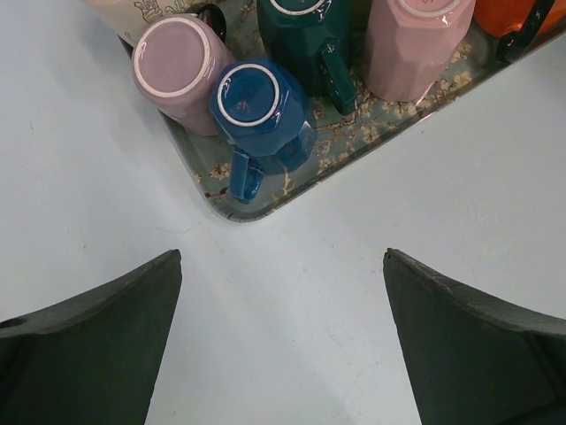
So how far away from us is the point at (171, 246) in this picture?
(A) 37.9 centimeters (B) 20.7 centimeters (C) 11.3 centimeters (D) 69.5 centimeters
(A) 37.9 centimeters
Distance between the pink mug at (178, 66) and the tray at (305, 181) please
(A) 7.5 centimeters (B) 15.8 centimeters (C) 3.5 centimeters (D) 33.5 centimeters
(B) 15.8 centimeters
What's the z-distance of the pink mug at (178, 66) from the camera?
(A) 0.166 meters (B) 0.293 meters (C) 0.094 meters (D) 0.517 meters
(B) 0.293 meters
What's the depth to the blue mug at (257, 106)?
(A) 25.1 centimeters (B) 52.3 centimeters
(A) 25.1 centimeters
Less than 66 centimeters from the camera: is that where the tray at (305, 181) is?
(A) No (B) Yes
(B) Yes
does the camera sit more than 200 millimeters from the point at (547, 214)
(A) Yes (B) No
(A) Yes
